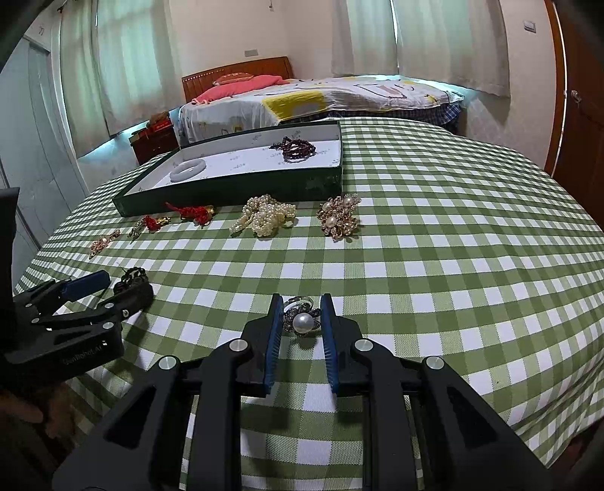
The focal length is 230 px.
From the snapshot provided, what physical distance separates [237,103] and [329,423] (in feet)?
2.984

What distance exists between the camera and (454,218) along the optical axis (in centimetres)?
18.2

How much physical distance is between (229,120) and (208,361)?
97.3cm

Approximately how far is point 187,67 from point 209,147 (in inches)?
96.59

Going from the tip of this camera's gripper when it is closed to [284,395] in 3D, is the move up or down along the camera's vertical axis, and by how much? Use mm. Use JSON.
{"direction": "down", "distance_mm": 37}

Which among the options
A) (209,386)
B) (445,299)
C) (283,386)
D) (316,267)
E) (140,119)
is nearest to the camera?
(209,386)

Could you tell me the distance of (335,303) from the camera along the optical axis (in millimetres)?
136

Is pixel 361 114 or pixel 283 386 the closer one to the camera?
pixel 283 386

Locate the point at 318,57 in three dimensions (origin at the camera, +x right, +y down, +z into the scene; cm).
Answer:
(18.3, -205.5, 196.8)

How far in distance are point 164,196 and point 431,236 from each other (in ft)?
0.943

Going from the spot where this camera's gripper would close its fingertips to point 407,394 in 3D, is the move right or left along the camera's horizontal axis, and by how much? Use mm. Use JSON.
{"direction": "right", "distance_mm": 34}

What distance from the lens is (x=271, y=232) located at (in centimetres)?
19.4

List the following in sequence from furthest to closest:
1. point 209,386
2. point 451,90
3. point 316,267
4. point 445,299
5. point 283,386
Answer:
point 451,90, point 316,267, point 445,299, point 283,386, point 209,386

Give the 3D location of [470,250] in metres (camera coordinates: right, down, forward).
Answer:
(0.134, 0.005, 0.151)

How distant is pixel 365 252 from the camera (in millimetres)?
166

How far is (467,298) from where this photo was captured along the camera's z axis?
120mm

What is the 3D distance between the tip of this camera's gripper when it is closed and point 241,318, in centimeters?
4.1

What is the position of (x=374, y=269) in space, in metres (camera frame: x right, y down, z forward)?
(0.049, 0.017, 0.153)

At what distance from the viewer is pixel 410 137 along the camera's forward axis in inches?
14.54

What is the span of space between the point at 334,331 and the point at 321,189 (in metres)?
0.156

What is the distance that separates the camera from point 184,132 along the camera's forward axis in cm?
195.3

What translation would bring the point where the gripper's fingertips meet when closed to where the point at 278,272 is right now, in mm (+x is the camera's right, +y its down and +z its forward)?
(-18, -16, 33)

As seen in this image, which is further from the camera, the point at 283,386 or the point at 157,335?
the point at 157,335

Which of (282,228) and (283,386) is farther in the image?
(282,228)

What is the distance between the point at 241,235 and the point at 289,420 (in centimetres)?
15.4

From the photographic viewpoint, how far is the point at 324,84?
3.575ft

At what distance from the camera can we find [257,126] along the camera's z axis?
653mm
